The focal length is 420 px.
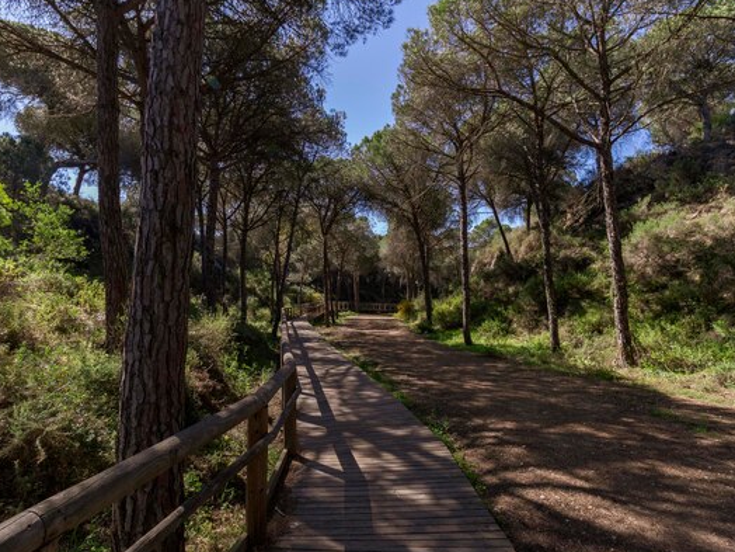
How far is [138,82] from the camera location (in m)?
7.01

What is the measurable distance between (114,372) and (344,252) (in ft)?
80.5

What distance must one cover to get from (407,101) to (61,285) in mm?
10646

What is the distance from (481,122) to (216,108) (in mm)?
7415

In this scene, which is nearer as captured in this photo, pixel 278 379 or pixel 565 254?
pixel 278 379

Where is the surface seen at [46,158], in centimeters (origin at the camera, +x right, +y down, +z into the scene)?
(-1414, -520, 1867)

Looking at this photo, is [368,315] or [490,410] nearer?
[490,410]

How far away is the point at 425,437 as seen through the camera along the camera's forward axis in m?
4.80

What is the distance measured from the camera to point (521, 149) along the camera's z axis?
13.1m

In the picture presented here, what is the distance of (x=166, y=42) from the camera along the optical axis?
2.55 metres

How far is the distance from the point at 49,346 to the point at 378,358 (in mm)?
7281

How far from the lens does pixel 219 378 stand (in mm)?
6344

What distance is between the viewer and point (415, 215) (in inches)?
708

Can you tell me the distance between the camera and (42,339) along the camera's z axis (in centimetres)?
491

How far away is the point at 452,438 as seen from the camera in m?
4.75

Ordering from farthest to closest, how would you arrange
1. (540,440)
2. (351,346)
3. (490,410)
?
1. (351,346)
2. (490,410)
3. (540,440)

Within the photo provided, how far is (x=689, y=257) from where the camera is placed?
10377 mm

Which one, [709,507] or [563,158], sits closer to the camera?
[709,507]

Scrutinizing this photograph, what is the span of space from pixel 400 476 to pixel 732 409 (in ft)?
16.2

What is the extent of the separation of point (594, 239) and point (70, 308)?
1515cm

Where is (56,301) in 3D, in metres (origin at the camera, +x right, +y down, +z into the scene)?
(-4.52, 0.37, 6.15)

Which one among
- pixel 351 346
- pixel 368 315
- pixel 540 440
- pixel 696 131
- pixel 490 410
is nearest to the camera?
pixel 540 440

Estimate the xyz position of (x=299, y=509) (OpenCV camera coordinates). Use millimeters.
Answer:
(-529, 1818, 3277)
